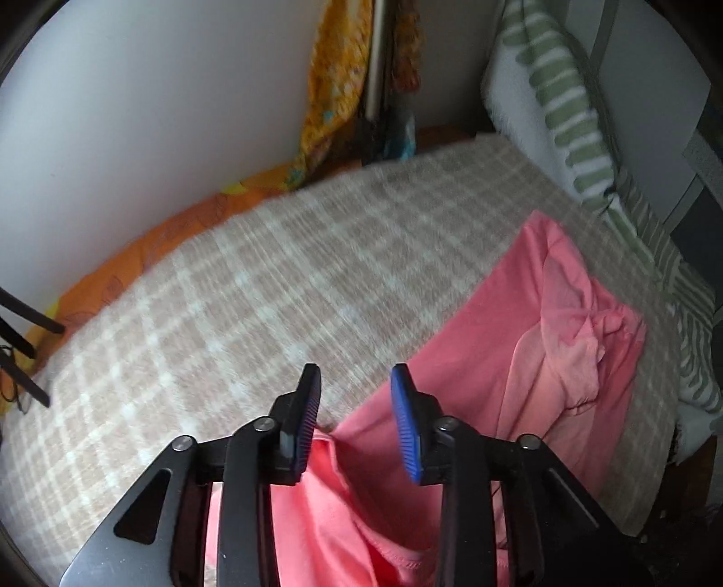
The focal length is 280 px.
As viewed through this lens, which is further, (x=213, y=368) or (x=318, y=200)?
(x=318, y=200)

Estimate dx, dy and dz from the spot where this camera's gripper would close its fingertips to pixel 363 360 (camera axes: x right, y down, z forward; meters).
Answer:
(0.007, 0.007, 0.054)

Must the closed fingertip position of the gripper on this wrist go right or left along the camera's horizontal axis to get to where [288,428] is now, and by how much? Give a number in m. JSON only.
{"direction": "left", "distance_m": 0.020}

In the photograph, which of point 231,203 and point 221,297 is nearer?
point 221,297

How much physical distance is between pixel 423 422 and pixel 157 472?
0.081 metres

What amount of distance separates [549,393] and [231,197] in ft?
1.172

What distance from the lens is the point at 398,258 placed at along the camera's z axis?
0.237 meters

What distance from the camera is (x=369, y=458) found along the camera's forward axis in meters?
0.146

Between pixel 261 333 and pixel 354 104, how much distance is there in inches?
9.96

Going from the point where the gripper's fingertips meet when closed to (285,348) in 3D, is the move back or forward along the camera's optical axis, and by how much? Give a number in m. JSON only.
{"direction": "forward", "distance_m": 0.054}

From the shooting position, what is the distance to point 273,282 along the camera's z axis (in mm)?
212

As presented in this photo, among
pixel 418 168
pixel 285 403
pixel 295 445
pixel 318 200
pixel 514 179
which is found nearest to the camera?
pixel 295 445

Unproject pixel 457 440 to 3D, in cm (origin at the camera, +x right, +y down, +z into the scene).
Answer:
(2.9, 4.1, 6.8)

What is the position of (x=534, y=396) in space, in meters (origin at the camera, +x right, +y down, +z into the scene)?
(0.131, 0.071, 0.162)

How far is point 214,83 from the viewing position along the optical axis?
0.174 meters

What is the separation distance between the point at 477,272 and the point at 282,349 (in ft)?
0.596

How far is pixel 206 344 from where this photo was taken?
0.180m

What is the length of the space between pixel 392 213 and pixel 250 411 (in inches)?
8.65

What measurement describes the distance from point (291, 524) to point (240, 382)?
3.91 inches

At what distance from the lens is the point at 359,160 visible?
31.2 cm

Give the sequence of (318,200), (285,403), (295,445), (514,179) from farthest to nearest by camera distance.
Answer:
(514,179) → (318,200) → (285,403) → (295,445)

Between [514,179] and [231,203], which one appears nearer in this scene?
[231,203]

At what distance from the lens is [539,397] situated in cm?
16.0

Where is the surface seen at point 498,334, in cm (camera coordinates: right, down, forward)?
(11.6, 2.8, 20.0)

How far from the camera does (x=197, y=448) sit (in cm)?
6.4

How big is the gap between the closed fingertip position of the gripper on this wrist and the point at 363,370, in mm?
52

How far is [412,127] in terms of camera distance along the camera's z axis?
1.007 feet
